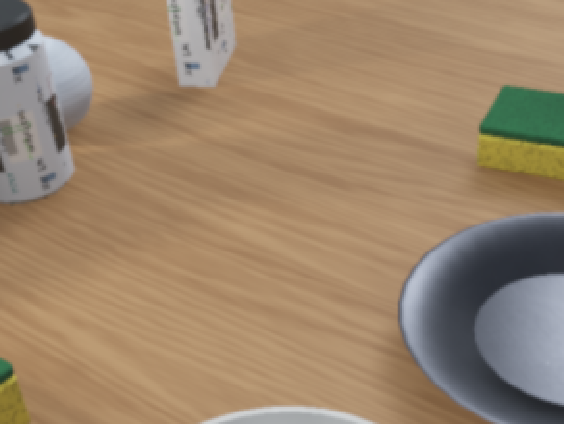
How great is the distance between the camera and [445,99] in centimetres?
69.0

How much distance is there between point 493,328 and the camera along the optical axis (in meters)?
0.467

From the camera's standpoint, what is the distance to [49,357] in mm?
480

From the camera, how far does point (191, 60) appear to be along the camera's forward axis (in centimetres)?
71.8

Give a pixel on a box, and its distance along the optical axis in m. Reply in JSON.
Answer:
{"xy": [201, 12], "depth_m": 0.696}
